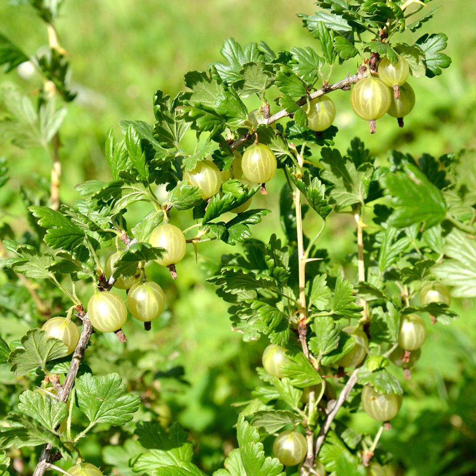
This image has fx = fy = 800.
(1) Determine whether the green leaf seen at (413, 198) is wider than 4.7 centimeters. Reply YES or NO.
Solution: NO.
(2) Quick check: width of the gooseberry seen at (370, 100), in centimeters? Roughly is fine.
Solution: About 2 centimeters, judging by the image.
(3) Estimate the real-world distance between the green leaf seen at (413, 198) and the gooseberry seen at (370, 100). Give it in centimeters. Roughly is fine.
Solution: Straight line: 7 centimeters.
